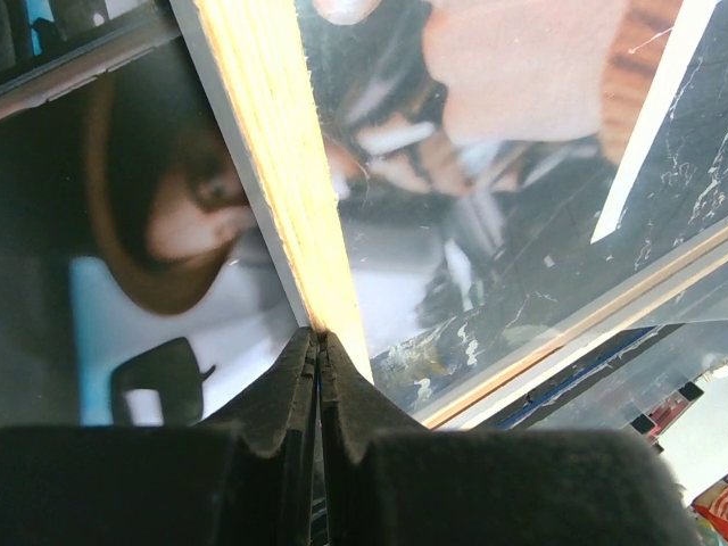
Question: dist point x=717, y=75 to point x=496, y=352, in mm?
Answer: About 164 mm

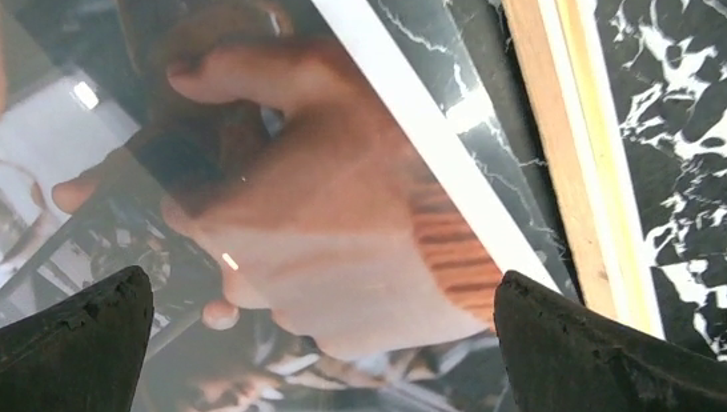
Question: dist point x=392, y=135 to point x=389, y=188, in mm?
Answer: About 23 mm

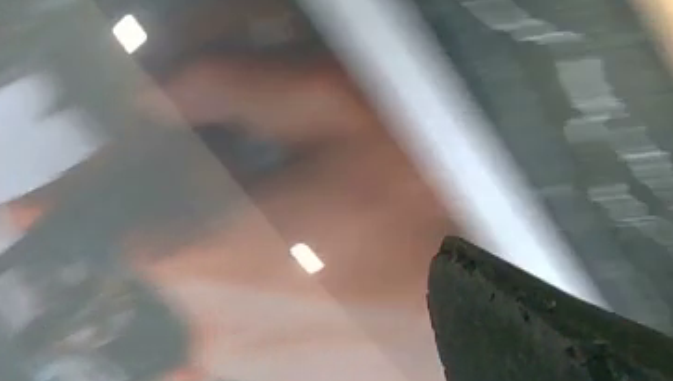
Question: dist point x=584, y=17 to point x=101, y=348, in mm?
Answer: About 190 mm

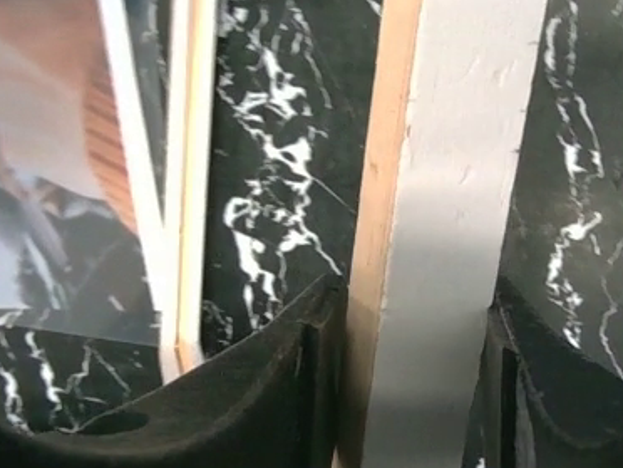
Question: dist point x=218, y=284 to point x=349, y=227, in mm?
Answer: About 95 mm

